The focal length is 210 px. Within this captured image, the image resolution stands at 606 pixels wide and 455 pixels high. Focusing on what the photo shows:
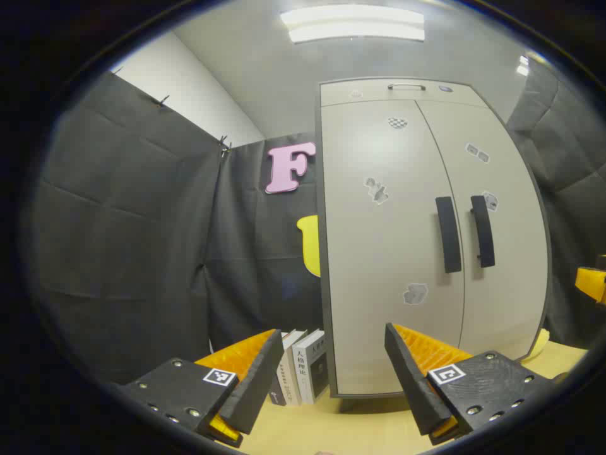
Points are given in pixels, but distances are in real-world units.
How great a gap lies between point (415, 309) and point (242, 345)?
0.32 metres

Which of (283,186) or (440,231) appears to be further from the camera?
(283,186)

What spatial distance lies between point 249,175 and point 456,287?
3.991ft

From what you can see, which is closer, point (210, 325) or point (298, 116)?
point (210, 325)

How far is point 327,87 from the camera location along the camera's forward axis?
49.8cm

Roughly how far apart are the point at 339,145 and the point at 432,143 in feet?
0.73

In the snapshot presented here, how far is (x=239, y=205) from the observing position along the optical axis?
3.780 ft

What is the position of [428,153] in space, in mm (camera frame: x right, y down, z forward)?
(269, -189, 352)

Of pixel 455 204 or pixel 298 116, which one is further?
pixel 298 116

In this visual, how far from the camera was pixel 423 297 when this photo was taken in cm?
30.2

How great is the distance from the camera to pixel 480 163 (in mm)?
304

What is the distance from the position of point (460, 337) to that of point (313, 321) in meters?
0.77

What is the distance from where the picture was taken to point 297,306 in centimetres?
94.7

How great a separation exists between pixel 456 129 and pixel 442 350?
0.54 m

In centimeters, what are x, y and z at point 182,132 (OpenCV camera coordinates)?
(-72.3, -61.5, 89.9)

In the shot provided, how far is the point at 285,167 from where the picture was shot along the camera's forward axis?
117.2 centimetres

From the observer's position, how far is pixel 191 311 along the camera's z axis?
2.798 ft

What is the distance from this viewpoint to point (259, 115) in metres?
2.37

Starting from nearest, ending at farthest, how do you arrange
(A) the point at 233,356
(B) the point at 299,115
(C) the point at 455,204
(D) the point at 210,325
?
(A) the point at 233,356, (C) the point at 455,204, (D) the point at 210,325, (B) the point at 299,115

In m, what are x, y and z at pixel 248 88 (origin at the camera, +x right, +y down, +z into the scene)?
(-0.747, -1.899, 1.851)

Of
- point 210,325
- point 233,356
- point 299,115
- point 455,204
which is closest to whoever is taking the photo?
point 233,356

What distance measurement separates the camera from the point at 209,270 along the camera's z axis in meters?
1.08

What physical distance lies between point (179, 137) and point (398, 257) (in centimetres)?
121.9
